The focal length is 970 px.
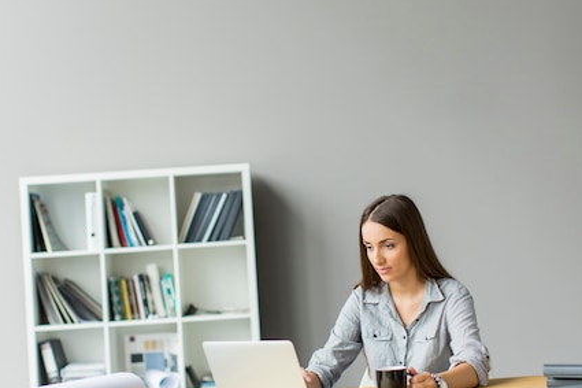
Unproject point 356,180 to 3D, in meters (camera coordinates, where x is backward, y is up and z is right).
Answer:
(-5.13, 0.07, 0.35)

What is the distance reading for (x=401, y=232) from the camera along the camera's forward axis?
9.88 feet

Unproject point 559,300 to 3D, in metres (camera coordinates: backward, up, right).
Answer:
(-5.19, -0.57, 1.44)

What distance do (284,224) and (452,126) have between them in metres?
1.05

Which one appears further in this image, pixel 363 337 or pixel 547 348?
pixel 547 348

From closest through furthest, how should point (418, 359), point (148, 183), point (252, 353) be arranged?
point (252, 353), point (418, 359), point (148, 183)

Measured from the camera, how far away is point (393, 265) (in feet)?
9.90

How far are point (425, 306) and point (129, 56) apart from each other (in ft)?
8.74

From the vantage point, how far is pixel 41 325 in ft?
15.0

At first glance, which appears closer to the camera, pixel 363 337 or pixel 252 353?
pixel 252 353

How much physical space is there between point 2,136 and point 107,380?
2921 millimetres

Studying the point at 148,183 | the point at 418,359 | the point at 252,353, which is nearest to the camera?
the point at 252,353

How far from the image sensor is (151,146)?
16.6 feet

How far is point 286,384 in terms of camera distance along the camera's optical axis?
2340mm

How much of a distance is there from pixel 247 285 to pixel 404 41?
1554 mm

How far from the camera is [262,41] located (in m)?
5.15

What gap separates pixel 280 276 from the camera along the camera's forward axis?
5054 millimetres

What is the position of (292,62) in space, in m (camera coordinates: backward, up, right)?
(-5.16, 0.70, 0.01)

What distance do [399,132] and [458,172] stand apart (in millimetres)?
381

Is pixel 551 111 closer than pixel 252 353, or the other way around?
pixel 252 353

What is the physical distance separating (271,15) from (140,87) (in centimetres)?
79

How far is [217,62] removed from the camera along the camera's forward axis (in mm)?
5130

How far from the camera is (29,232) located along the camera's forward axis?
4.58m
